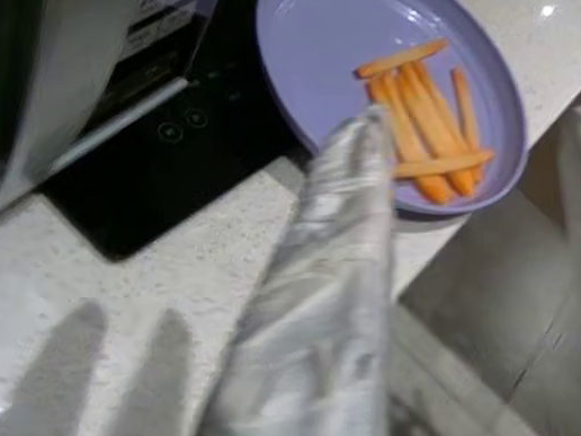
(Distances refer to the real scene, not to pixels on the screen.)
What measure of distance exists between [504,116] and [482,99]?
0.020 metres

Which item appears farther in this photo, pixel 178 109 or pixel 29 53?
pixel 178 109

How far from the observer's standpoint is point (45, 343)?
0.307 metres

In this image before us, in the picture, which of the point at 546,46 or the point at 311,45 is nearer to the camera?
the point at 311,45

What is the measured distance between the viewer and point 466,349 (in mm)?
1411

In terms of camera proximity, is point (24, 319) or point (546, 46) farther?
point (546, 46)

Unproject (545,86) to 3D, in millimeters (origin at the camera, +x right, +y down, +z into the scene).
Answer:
(200, -103, 549)

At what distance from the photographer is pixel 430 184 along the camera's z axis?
42.8 centimetres

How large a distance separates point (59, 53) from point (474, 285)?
1367 mm

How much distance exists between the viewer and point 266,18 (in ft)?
1.357

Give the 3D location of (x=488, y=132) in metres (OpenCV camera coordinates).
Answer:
(0.132, -0.057, 0.473)

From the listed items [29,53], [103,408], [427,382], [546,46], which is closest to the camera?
[29,53]

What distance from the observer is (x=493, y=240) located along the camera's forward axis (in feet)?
5.219

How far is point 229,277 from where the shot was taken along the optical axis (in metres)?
0.352

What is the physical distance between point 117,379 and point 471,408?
1149 millimetres

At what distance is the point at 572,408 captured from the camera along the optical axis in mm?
1431

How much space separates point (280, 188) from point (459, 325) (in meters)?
1.124

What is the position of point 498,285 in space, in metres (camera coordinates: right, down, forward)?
(0.445, 0.145, 1.529)

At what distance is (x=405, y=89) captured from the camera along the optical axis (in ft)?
1.497

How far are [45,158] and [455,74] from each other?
29.3cm

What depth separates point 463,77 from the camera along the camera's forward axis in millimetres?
488

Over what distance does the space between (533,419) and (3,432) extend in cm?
126.8

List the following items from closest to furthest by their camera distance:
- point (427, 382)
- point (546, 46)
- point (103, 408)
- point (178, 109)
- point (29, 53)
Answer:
point (29, 53) → point (103, 408) → point (178, 109) → point (546, 46) → point (427, 382)
